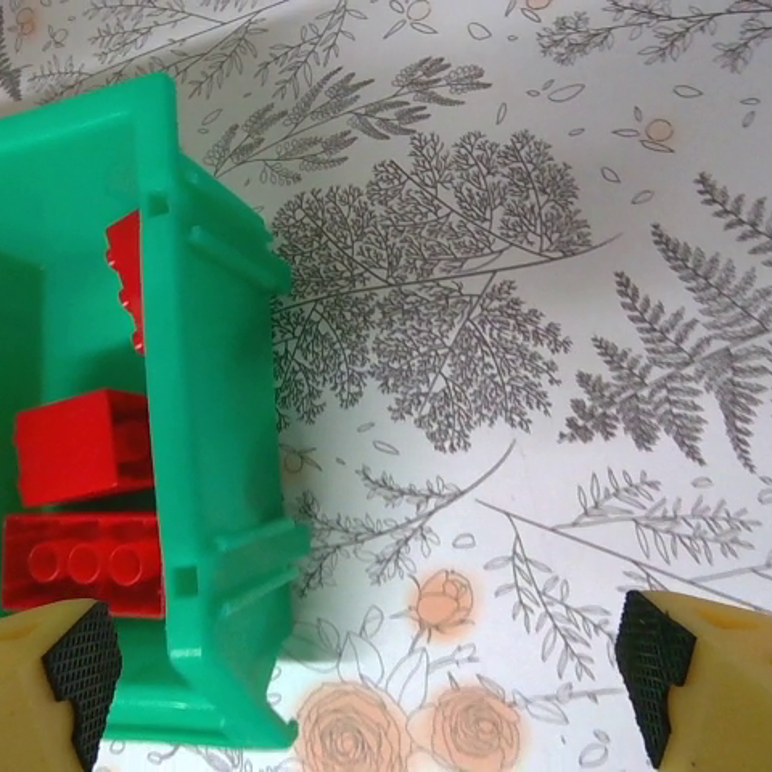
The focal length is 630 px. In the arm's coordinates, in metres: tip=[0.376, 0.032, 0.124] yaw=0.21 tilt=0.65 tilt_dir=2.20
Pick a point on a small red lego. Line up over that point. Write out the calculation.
Small red lego: pixel (82, 446)
Spot straight below the gripper: (468, 546)
Error right in the picture: about -0.117 m
Error up in the picture: about 0.034 m
Picture right, in the arm's axes = (cos(yaw), sin(yaw)) = (cos(0.21), sin(0.21)) = (0.978, 0.208)
Picture up, in the arm's axes = (-sin(yaw), cos(yaw)) = (-0.208, 0.978)
Move = error right * picture right + error up * picture up = -0.117 * (0.978, 0.208) + 0.034 * (-0.208, 0.978) = (-0.121, 0.009) m
Goal = tip + move = (0.376, 0.032) + (-0.121, 0.009) = (0.255, 0.041) m
Distance to move = sqrt((-0.121)^2 + 0.009^2) = 0.121 m
Already lined up (within 0.02 m)? 0.121 >= 0.02, so no
